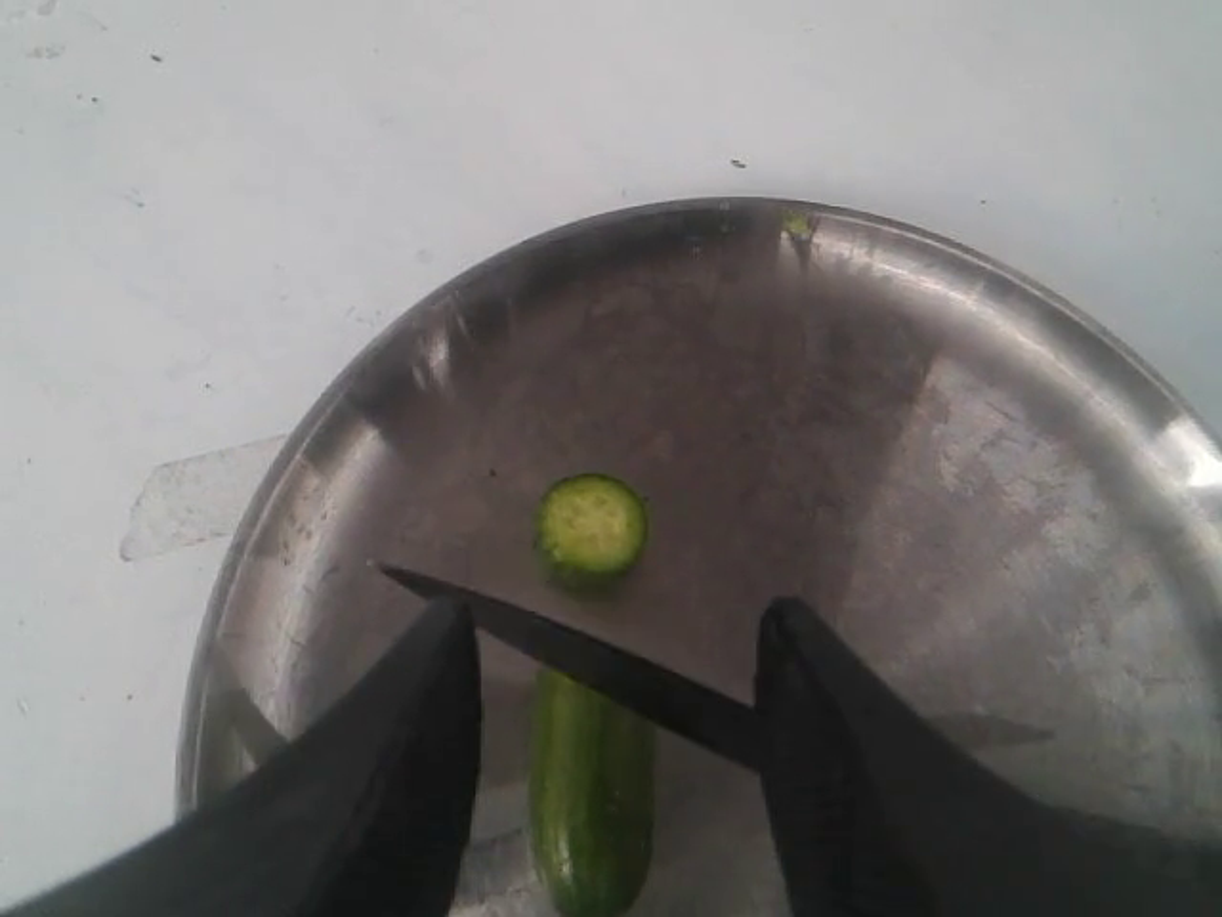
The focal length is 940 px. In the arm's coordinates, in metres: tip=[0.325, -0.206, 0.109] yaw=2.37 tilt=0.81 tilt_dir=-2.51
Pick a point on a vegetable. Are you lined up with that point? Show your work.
Vegetable: at (594, 824)
Going straight down, the gripper lands at: (557, 727)
Error right in the image ~ 0.008 m
Error up in the image ~ -0.016 m
Image right, in the arm's axes = (cos(yaw), sin(yaw)) = (cos(2.37), sin(2.37)) = (-0.717, 0.697)
Image up, in the arm's axes = (-sin(yaw), cos(yaw)) = (-0.697, -0.717)
Move = error right * image right + error up * image up = 0.008 * (-0.717, 0.697) + (-0.016) * (-0.697, -0.717) = (0.005, 0.017) m
Goal = tip + move = (0.325, -0.206) + (0.005, 0.017) = (0.330, -0.189) m
Length of the move = sqrt(0.005**2 + 0.017**2) = 0.018 m
Lined up (within 0.02 m)? 0.018 < 0.02, so yes
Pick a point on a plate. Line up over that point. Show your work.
Plate: at (955, 478)
Going straight down, the gripper lands at: (557, 727)
Error right in the image ~ 0.103 m
Error up in the image ~ 0.066 m
Image right, in the arm's axes = (cos(yaw), sin(yaw)) = (cos(2.37), sin(2.37)) = (-0.717, 0.697)
Image up, in the arm's axes = (-sin(yaw), cos(yaw)) = (-0.697, -0.717)
Move = error right * image right + error up * image up = 0.103 * (-0.717, 0.697) + 0.066 * (-0.697, -0.717) = (-0.120, 0.024) m
Goal = tip + move = (0.325, -0.206) + (-0.120, 0.024) = (0.205, -0.182) m
Length of the move = sqrt((-0.120)**2 + 0.024**2) = 0.122 m
Lined up before moving (within 0.02 m)? 0.122 >= 0.02, so no
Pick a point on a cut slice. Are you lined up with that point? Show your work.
Cut slice: at (594, 528)
Going straight down, the gripper lands at: (557, 727)
Error right in the image ~ 0.008 m
Error up in the image ~ 0.042 m
Image right, in the arm's axes = (cos(yaw), sin(yaw)) = (cos(2.37), sin(2.37)) = (-0.717, 0.697)
Image up, in the arm's axes = (-sin(yaw), cos(yaw)) = (-0.697, -0.717)
Move = error right * image right + error up * image up = 0.008 * (-0.717, 0.697) + 0.042 * (-0.697, -0.717) = (-0.035, -0.025) m
Goal = tip + move = (0.325, -0.206) + (-0.035, -0.025) = (0.290, -0.231) m
Length of the move = sqrt((-0.035)**2 + (-0.025)**2) = 0.043 m
Lined up (within 0.02 m)? 0.043 >= 0.02, so no
